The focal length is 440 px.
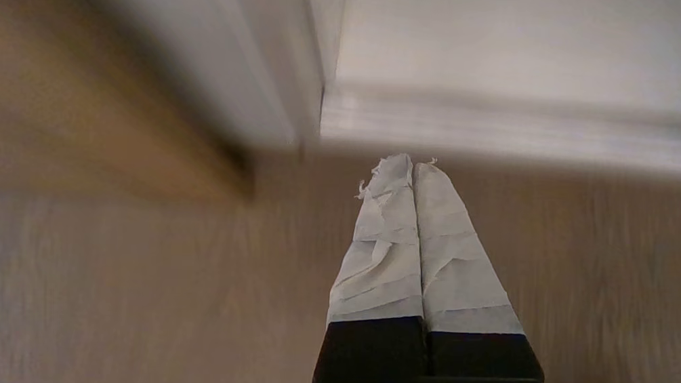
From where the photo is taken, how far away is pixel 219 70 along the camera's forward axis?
53.5cm

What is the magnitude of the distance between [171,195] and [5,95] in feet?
1.05

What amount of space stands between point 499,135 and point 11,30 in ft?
2.17

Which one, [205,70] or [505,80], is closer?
[205,70]

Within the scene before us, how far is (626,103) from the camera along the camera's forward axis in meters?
0.75

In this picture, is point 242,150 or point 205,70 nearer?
point 205,70

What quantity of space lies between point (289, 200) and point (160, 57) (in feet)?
1.10

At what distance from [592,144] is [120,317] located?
829 mm

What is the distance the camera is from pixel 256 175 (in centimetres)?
79.1

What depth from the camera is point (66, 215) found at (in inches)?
30.08

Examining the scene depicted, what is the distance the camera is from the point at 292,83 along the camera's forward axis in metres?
0.58

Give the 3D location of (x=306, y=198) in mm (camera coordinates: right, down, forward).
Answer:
(-59, 13, 780)

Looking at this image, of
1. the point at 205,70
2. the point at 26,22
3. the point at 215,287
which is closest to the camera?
the point at 26,22

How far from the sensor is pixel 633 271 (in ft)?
2.45

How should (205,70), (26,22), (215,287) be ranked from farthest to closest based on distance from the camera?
(215,287) > (205,70) > (26,22)

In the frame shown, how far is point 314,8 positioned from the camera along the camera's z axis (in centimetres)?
59.7

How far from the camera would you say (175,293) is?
725mm

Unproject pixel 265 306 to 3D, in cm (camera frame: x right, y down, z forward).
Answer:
(-12.0, 18.4, 72.1)

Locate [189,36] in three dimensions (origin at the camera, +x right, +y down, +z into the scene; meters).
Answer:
(-0.157, -0.162, 0.469)

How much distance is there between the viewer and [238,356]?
697 millimetres

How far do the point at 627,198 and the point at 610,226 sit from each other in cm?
6.5

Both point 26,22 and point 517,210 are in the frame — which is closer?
point 26,22

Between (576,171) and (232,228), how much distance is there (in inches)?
24.63
